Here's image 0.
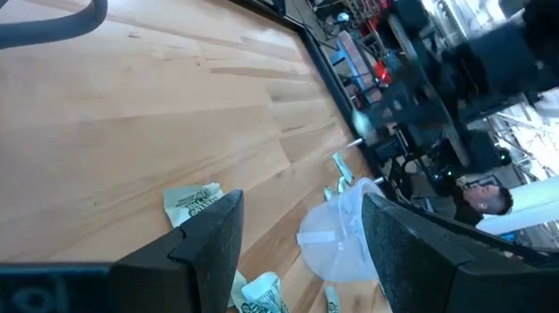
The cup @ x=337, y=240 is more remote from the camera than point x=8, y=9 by 4.1 inches.
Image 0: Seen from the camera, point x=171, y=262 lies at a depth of 2.2 inches.
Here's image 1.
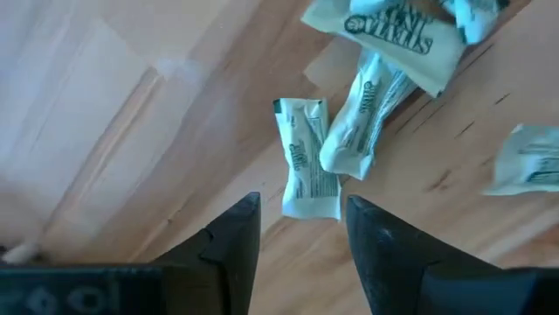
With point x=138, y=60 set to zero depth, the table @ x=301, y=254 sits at 0.9 inches.
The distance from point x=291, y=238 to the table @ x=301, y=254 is 0.4 inches.
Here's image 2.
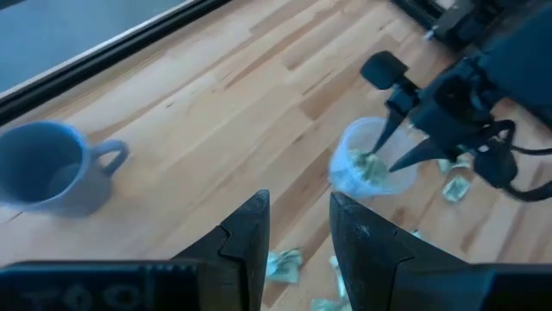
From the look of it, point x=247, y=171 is 15.8 inches from the camera.
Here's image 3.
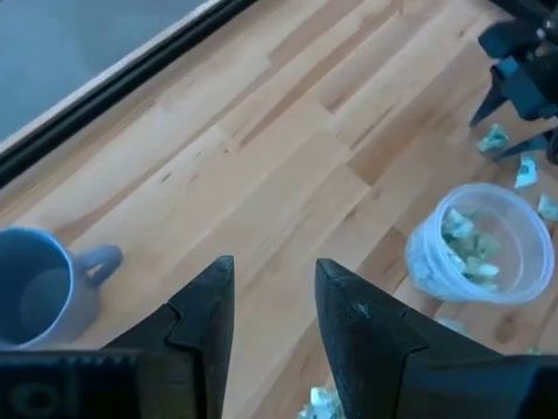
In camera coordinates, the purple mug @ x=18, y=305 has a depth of 12.4 inches.
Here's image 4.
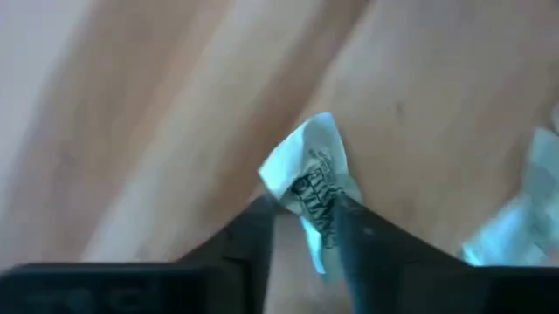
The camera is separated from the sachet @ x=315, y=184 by 3.8 inches.
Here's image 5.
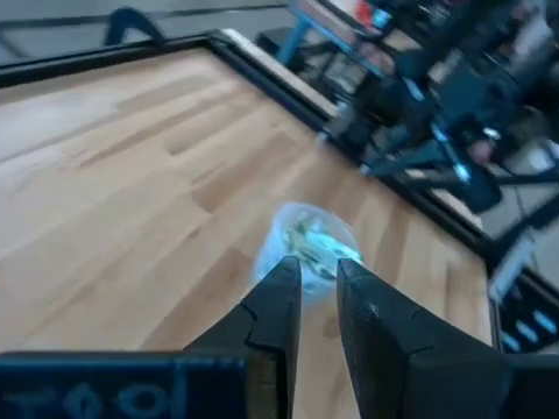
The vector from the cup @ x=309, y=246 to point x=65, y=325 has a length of 8.9 inches.
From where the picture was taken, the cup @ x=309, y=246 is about 15.2 inches away.
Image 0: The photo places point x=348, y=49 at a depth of 68.0 inches.
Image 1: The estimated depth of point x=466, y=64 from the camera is 4.4 inches.
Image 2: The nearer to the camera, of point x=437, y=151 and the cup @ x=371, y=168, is point x=437, y=151.
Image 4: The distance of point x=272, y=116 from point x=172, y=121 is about 1.4 inches.
